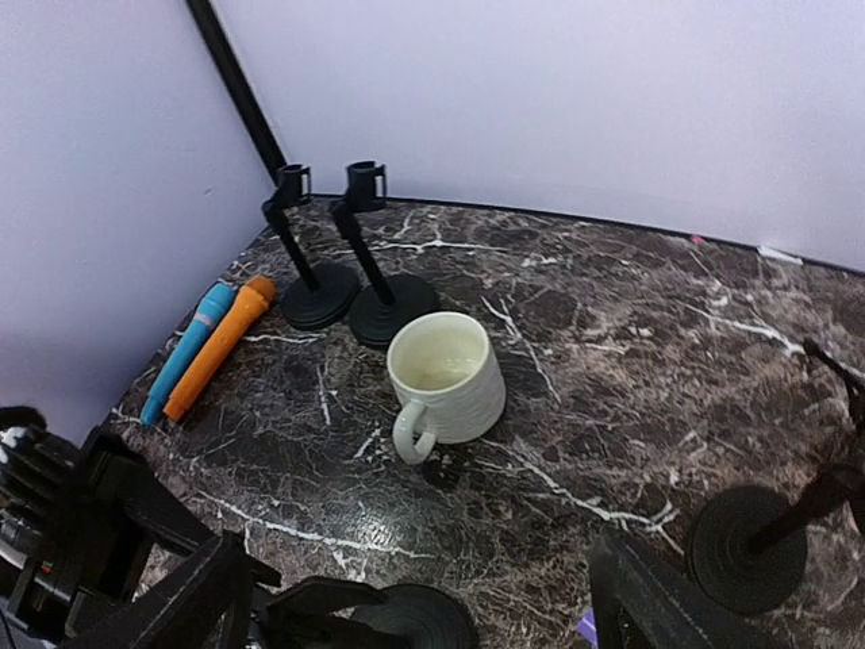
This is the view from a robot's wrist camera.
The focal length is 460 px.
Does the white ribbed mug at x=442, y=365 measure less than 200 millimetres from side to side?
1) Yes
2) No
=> 1
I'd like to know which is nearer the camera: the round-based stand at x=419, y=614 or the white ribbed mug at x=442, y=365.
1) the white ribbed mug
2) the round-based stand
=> 2
